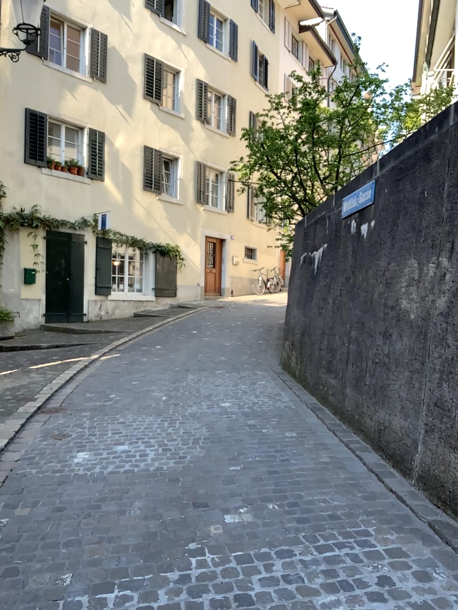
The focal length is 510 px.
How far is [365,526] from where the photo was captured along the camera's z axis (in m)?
2.74

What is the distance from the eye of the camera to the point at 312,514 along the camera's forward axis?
9.43 feet

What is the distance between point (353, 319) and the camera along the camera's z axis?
15.3ft

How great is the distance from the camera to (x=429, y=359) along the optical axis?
3230 millimetres

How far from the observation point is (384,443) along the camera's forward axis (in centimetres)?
372

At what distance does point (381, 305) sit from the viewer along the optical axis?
406 cm

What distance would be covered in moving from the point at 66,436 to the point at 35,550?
1.79 metres

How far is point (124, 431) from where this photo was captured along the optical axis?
14.4ft

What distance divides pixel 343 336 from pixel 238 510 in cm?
236

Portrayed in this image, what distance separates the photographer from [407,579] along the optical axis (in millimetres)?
2273

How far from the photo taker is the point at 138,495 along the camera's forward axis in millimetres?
3121

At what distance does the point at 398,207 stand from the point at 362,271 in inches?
29.9

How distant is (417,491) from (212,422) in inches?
80.7

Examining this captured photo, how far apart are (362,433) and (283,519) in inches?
60.8

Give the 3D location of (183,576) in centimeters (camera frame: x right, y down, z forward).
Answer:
(-21, 122, 228)

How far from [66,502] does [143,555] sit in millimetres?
798

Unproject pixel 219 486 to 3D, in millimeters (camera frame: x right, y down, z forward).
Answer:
(-67, 1169, 3266)

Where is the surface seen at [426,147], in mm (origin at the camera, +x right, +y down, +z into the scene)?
(1360, -1074, 3531)
